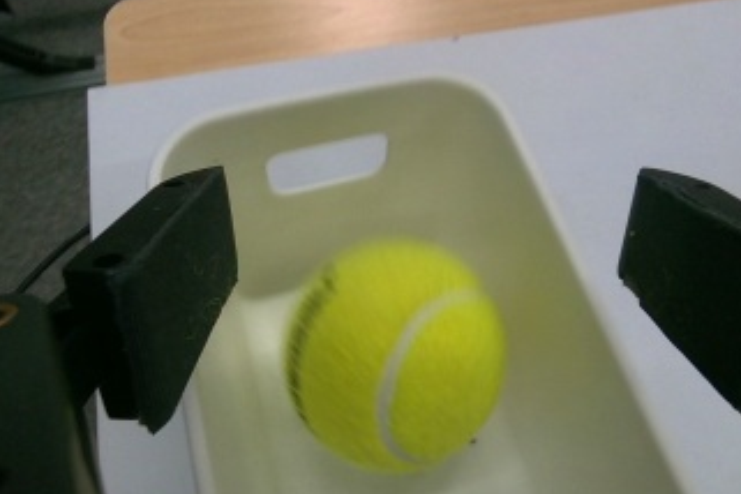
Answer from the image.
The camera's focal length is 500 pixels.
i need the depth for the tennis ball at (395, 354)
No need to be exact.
The tennis ball at (395, 354) sits about 0.14 metres away.
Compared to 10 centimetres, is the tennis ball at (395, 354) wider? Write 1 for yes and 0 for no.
0
